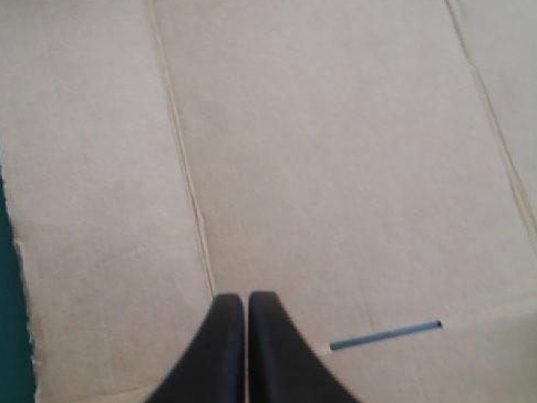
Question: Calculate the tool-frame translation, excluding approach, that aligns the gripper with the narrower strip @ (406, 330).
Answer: 8.8 cm to the right and 10.3 cm down.

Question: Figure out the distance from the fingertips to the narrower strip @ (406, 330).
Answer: Approx. 20.0 cm.

